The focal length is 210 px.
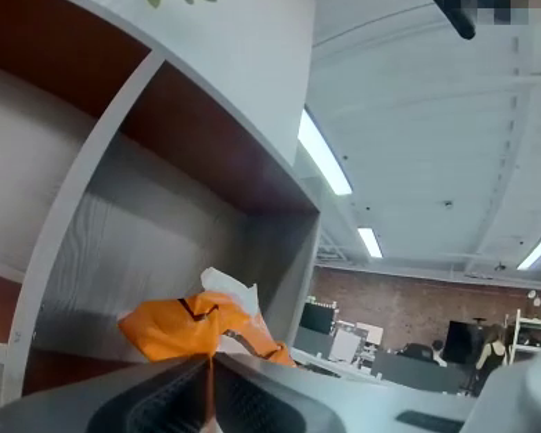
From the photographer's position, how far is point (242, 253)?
1.117 feet

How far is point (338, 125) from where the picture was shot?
7.200 ft

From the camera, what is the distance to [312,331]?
230.0cm

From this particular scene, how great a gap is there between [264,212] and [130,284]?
8.82 inches

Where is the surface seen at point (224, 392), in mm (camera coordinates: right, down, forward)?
(-18, 89, 83)

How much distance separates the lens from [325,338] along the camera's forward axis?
7.191 ft

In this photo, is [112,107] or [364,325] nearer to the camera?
[112,107]

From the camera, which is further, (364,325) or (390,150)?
(364,325)

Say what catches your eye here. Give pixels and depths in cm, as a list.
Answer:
- pack (194, 321): 10.2 cm

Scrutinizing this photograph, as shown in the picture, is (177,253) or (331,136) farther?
(331,136)

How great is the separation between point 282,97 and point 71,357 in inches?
25.53

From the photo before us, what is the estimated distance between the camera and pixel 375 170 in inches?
104.61

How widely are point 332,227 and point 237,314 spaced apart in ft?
14.654

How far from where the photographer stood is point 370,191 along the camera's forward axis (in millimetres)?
3058

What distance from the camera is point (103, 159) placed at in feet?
0.604

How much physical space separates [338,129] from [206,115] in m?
2.358

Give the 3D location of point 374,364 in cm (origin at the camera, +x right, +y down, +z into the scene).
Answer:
(109.9, 137.3, 174.4)

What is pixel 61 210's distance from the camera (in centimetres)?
7.0
